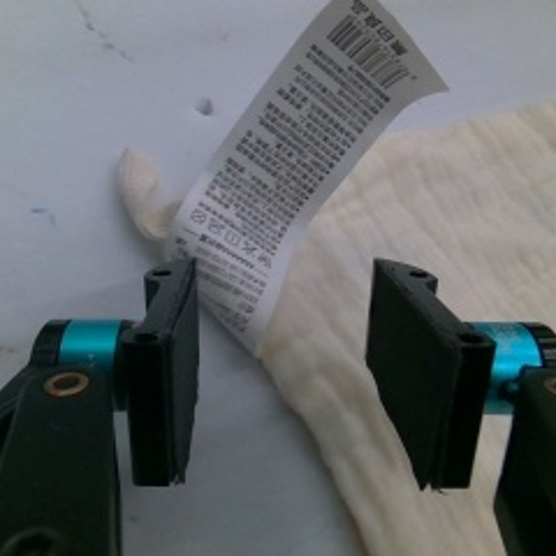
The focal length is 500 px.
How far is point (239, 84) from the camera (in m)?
0.160
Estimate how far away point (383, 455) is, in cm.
11.8
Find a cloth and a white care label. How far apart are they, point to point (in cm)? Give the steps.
Cloth: pixel (552, 202), depth: about 17.0 cm
White care label: pixel (353, 72), depth: about 11.0 cm
Difference in the image plane: about 8.4 cm
Depth difference = 17.0 - 11.0 = 6.0 cm
Total distance = sqrt(difference in the image plane^2 + depth difference^2) = sqrt(8.4^2 + 6.0^2) = 10.3 cm
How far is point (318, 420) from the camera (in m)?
0.118
